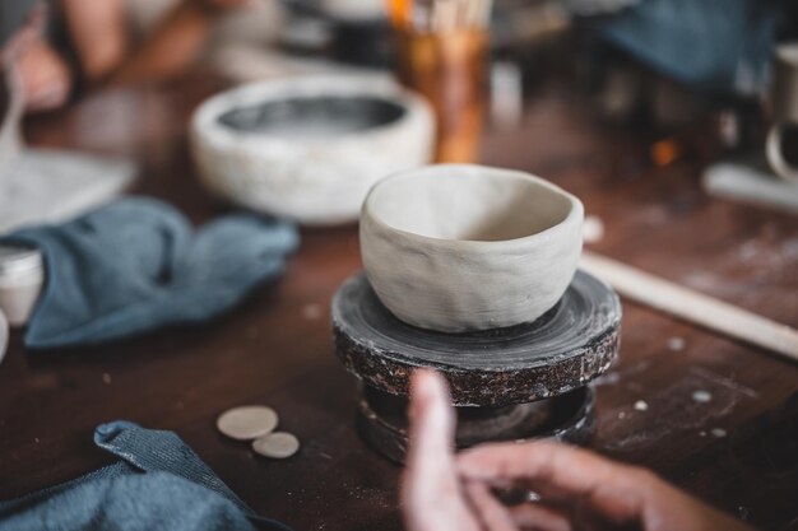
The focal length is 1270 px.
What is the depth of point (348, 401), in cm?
75.5
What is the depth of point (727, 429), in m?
0.72
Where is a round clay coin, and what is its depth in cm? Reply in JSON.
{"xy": [247, 422], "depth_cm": 72.8}
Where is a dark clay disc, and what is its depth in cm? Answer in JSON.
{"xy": [483, 353], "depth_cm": 66.4}
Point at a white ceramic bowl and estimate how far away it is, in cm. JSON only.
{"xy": [309, 144], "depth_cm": 93.6}
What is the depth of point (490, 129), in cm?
123.5
